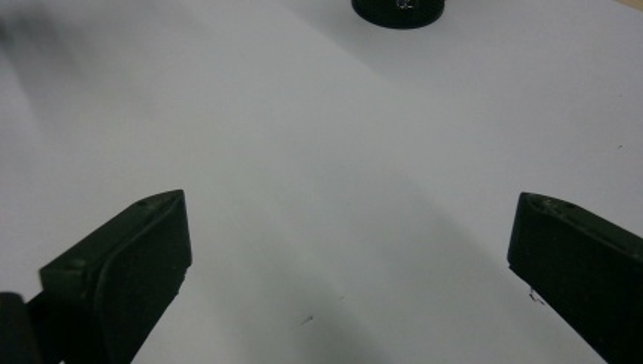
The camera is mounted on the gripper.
**Estimate how far from the lens point (278, 235) is.**
7.0 in

**Identify whichever of point (250, 100) and point (141, 194) lies farther from the camera.**
point (250, 100)

**Guess how far point (296, 184) is from the lens.**
7.7 in

**Can you tell how far point (390, 296) is from the camera?**
6.3 in

